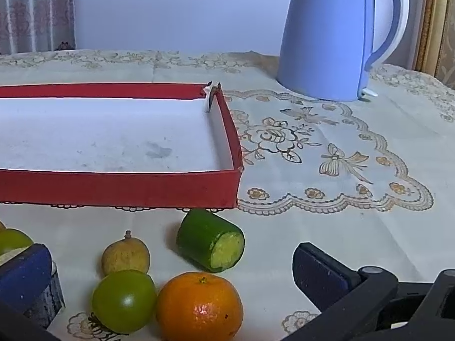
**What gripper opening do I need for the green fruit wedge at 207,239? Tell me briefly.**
Just about 0.04 metres.

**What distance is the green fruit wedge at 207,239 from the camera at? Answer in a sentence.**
That's 0.22 metres.

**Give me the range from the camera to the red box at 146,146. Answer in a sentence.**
Its depth is about 0.37 metres.

